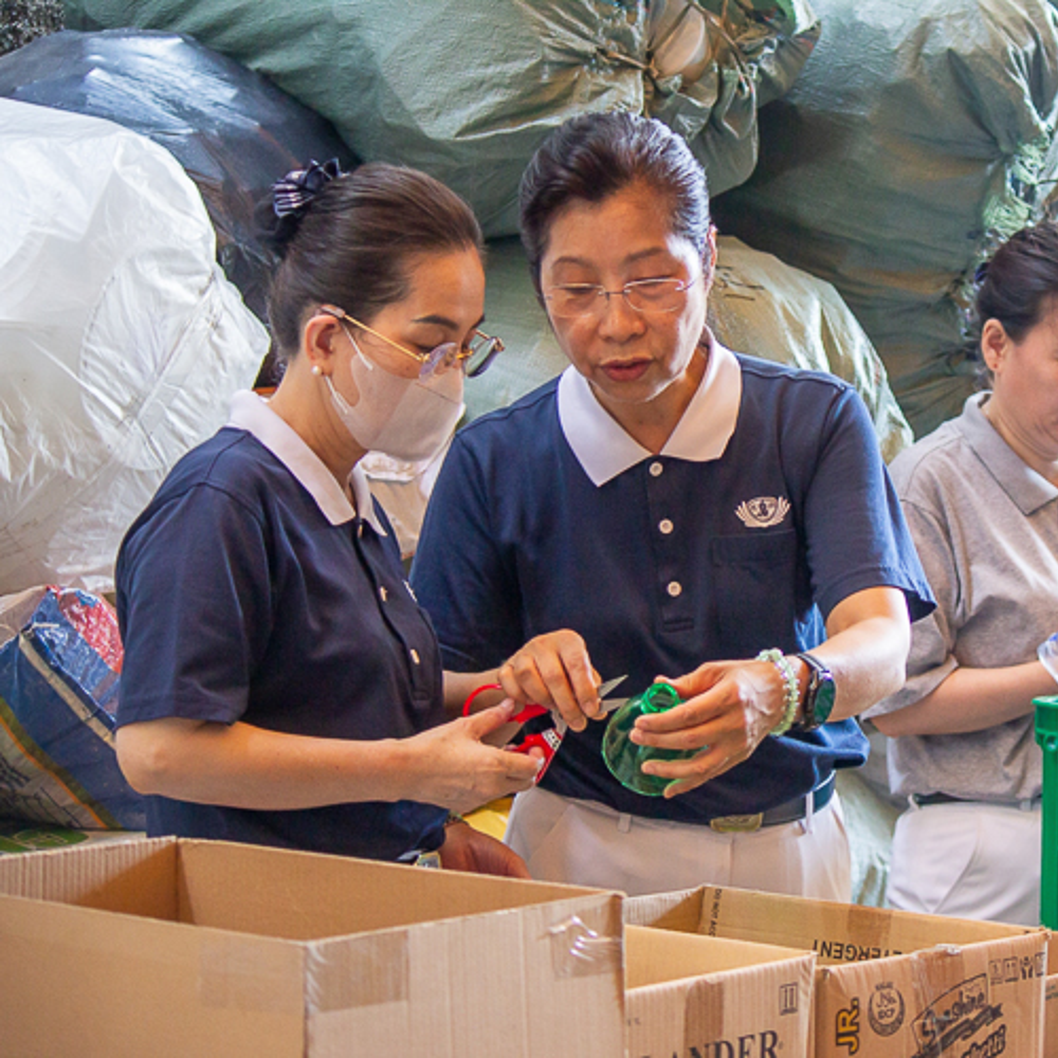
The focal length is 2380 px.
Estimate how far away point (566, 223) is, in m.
2.708
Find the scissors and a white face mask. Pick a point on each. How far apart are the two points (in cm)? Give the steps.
Scissors: pixel (540, 724), depth: about 261.9 cm
White face mask: pixel (400, 409), depth: about 259.6 cm
Offset across the image: about 37.7 cm
Depth offset = 261.9 - 259.6 = 2.3 cm
Distance = sqrt(offset across the image^2 + depth offset^2) = sqrt(37.7^2 + 2.3^2) = 37.8 cm
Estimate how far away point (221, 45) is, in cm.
372.5
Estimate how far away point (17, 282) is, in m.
3.045
